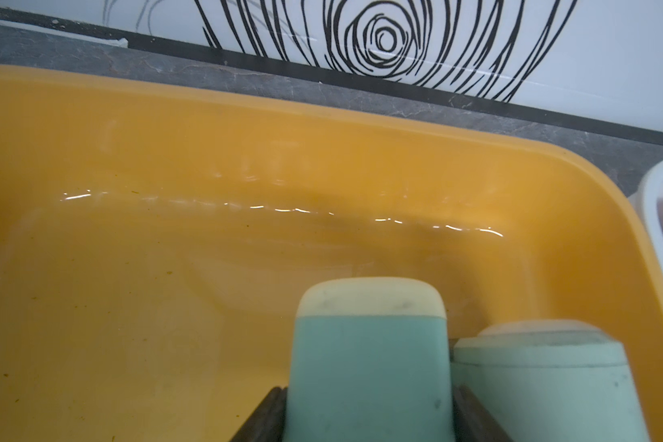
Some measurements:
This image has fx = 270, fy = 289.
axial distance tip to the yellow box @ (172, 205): 10.4 cm
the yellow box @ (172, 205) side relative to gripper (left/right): left
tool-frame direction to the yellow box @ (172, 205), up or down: up
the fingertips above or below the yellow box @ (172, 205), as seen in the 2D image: below
